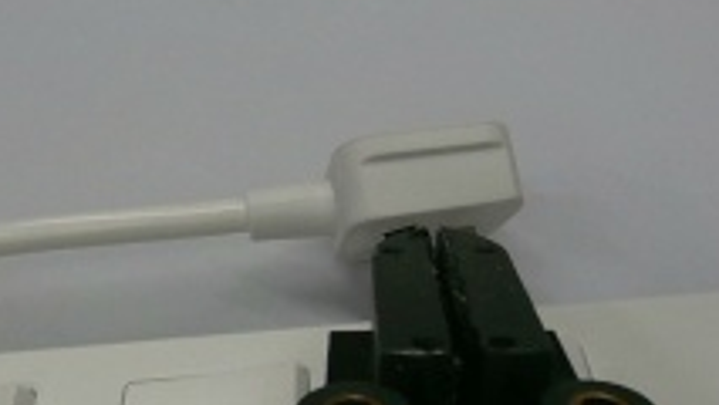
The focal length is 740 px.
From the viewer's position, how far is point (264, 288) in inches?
6.36

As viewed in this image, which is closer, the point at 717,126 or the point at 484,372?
the point at 484,372

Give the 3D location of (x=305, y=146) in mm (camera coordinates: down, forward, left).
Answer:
(-15, 197, 14)

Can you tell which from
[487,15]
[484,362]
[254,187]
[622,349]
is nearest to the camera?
[484,362]

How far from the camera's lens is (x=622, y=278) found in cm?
15.8

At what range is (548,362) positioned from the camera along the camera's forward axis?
0.242 feet

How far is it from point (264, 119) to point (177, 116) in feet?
0.08

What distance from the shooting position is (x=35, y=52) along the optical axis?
24.0 centimetres

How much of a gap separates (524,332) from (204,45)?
7.25 inches

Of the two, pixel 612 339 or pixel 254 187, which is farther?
pixel 254 187

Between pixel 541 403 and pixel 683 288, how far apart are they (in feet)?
0.33

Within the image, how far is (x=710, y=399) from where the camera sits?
0.356 ft

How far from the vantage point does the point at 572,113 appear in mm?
201

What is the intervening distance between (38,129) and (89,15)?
63 mm

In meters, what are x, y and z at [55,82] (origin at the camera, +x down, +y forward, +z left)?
(-0.036, 0.226, 0.092)

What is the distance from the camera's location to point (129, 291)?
163 millimetres

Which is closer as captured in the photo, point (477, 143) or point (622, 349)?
point (622, 349)

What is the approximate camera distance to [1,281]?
167 millimetres

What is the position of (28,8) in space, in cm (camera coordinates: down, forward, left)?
(-6.8, 26.1, 11.6)

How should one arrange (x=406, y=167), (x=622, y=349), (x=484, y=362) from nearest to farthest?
(x=484, y=362) < (x=622, y=349) < (x=406, y=167)

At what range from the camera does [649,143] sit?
190 millimetres

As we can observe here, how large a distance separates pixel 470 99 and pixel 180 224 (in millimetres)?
99

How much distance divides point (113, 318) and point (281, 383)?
60 millimetres
